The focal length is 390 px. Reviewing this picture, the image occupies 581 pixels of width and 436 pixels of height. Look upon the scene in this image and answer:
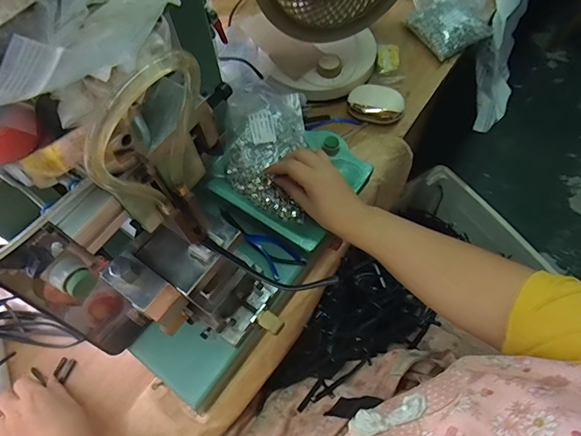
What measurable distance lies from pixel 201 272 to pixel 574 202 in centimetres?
156.3

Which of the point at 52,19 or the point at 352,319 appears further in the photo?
the point at 352,319

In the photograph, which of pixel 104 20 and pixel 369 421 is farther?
pixel 369 421

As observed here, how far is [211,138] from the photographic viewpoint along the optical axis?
304 millimetres

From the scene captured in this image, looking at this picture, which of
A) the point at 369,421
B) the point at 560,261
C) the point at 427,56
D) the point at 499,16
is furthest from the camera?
the point at 560,261

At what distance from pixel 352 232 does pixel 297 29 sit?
0.935ft

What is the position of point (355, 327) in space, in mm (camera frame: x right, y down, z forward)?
(92, 159, 570)

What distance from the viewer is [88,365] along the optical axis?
0.489 metres

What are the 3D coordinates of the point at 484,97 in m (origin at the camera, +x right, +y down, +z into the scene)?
(0.441, -0.274, 0.922)

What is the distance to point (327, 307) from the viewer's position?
0.583 m

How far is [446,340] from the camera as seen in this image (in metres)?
0.549

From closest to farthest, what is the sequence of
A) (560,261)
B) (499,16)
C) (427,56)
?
(427,56)
(499,16)
(560,261)

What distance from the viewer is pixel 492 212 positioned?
106.3 centimetres

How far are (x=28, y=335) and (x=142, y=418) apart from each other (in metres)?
0.197

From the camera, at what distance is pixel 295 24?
525 millimetres

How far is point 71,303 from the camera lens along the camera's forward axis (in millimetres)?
392

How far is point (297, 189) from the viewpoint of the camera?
466 millimetres

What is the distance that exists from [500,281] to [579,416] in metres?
0.181

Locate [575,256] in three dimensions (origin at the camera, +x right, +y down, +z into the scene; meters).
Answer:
(0.937, 0.128, 1.330)

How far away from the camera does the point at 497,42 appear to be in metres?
0.792

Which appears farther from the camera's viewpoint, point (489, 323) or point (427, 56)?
point (427, 56)

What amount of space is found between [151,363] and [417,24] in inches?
27.27

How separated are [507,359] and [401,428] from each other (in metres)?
0.105
